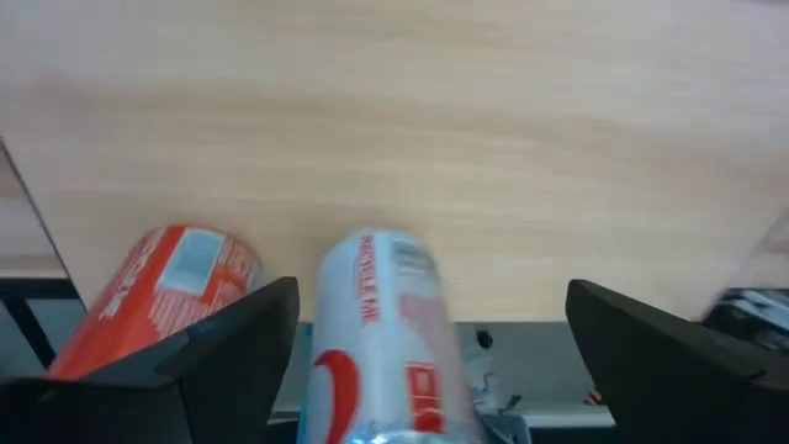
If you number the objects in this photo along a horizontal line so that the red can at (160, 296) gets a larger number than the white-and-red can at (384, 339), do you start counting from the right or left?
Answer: Right.
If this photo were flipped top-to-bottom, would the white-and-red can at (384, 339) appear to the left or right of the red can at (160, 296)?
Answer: Right.
